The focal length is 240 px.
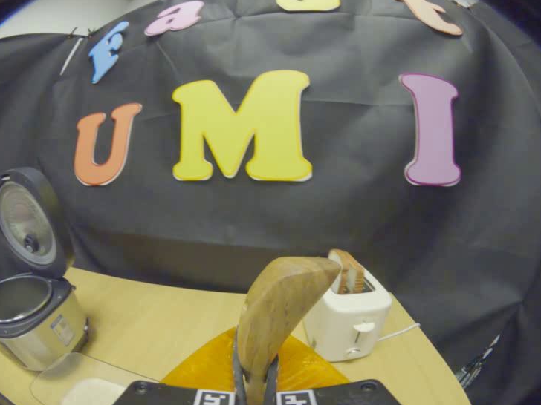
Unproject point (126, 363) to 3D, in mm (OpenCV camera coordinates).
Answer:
(-266, 331, 295)

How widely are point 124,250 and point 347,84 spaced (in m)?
0.816

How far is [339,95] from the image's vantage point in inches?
19.75

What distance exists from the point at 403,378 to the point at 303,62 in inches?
31.19

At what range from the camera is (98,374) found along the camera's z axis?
9.40 inches

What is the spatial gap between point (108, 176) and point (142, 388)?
78.5cm

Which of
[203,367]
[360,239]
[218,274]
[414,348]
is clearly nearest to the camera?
[203,367]

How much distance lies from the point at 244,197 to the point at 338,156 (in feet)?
0.793

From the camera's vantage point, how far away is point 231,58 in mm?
555

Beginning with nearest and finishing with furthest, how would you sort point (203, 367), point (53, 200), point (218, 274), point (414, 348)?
1. point (203, 367)
2. point (53, 200)
3. point (414, 348)
4. point (218, 274)

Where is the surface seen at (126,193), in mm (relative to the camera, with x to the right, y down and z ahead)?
(-424, -47, 640)

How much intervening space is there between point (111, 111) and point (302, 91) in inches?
24.62

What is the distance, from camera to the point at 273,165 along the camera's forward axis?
552 millimetres

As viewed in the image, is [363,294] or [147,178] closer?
[363,294]

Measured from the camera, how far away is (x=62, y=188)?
0.689 meters

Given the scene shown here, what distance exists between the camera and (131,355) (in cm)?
32.2

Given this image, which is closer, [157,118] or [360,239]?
[360,239]

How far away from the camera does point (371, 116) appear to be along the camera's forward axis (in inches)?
19.11

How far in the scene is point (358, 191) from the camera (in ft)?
1.680

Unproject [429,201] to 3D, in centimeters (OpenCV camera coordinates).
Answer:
(36.8, -1.9, 48.2)

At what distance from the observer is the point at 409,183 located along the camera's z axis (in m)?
0.481

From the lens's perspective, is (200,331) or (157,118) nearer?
(200,331)

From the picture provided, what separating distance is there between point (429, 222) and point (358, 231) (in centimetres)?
18.7
